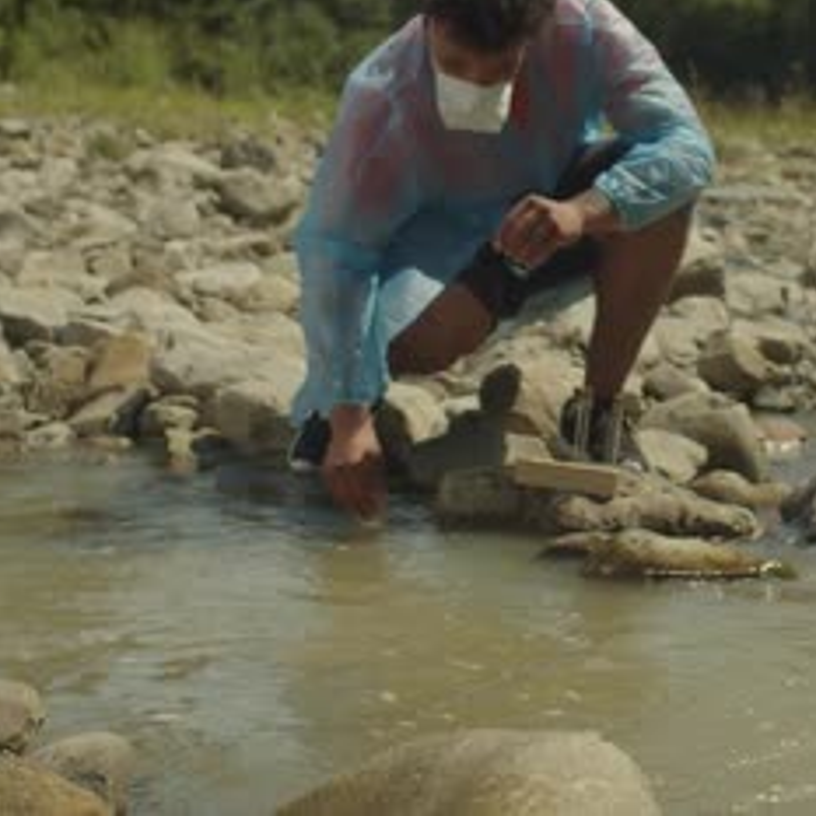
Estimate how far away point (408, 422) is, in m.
4.340
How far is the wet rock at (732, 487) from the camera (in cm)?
419.5
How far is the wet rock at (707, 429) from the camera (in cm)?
444.1
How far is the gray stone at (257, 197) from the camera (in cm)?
758.2
